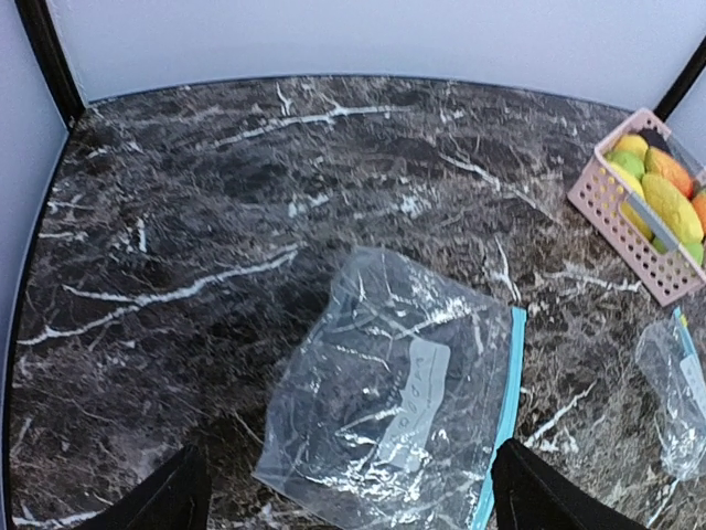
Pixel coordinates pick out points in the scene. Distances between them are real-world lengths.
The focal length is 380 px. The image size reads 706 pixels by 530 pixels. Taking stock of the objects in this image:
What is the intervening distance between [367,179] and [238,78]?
0.884 feet

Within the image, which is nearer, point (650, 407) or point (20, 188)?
point (650, 407)

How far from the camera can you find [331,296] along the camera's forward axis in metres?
0.30

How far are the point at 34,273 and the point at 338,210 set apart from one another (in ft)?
1.04

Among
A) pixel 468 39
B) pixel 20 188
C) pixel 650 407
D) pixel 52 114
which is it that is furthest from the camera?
pixel 468 39

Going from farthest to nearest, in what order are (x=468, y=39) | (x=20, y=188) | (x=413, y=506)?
(x=468, y=39) > (x=20, y=188) > (x=413, y=506)

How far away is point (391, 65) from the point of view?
513 millimetres

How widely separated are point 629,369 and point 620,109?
0.58 meters

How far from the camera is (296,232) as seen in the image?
345mm

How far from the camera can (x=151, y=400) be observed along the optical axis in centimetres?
25.4

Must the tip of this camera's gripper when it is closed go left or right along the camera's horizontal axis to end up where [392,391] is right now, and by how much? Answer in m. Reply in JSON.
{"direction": "right", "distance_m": 0.035}

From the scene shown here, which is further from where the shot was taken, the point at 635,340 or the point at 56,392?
the point at 635,340

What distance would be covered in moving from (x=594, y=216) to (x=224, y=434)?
0.45m

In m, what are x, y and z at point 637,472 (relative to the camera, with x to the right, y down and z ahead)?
(0.286, 0.200, 0.252)

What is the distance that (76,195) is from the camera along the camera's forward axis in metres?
0.34

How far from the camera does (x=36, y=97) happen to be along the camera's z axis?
13.84 inches

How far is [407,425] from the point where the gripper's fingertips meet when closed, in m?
0.19

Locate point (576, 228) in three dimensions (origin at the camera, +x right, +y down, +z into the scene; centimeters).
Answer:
(27.9, -4.6, 39.4)

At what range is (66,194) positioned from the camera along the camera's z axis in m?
0.34

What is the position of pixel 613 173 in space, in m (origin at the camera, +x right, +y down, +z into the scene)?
(0.293, -0.100, 0.330)

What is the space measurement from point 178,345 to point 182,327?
0.01 m

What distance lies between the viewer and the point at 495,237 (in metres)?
0.37

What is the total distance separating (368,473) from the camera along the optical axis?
24.7cm

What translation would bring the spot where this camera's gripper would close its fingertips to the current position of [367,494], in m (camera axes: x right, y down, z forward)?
(0.015, 0.110, 0.147)

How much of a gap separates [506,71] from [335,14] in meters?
0.30

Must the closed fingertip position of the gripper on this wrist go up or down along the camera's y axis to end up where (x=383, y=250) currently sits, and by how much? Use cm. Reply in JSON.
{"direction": "up", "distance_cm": 6.8}

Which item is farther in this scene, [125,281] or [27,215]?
[27,215]
